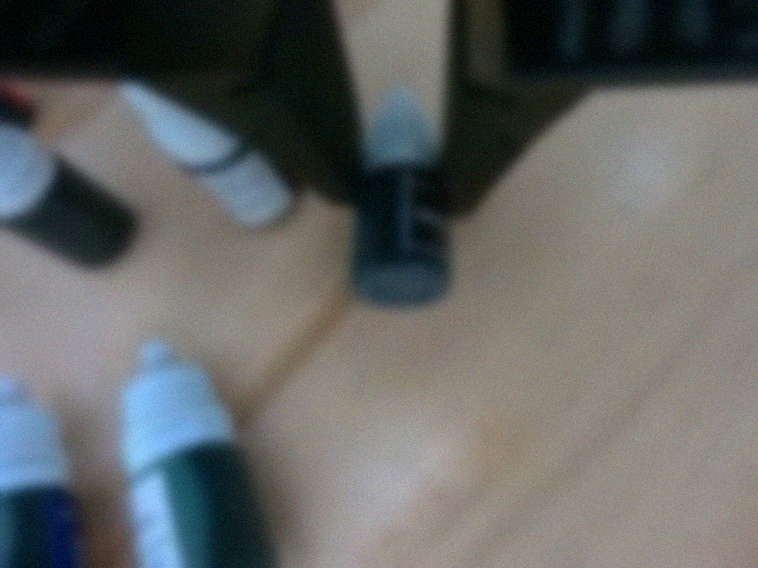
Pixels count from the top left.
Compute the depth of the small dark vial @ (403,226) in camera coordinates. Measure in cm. 8.9 centimetres
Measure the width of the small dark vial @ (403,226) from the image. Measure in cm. 1.7 centimetres
